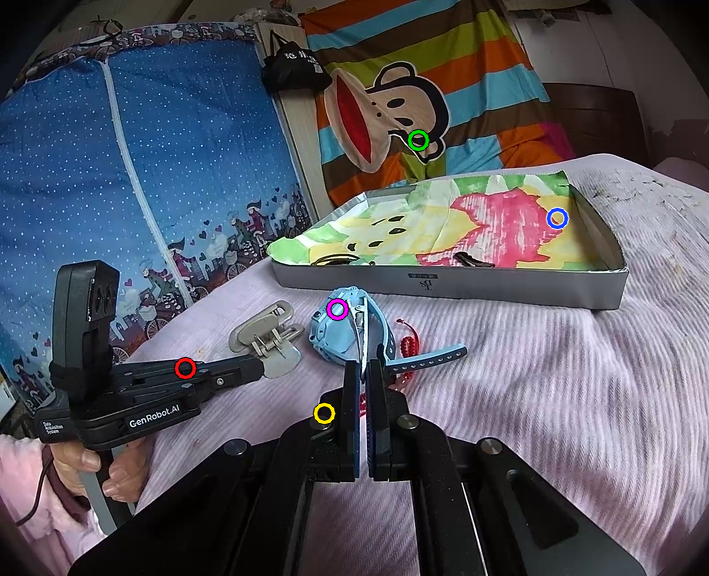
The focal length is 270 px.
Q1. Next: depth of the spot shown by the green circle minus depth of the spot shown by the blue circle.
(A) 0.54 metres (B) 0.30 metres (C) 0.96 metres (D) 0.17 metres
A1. C

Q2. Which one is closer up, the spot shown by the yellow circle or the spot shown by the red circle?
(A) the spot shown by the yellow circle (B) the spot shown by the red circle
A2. A

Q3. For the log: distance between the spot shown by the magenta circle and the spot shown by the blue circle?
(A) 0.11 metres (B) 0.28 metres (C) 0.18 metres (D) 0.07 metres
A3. B

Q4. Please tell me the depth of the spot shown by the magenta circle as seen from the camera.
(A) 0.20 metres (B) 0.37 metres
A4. A

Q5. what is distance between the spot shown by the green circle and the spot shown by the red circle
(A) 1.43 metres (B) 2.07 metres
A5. A

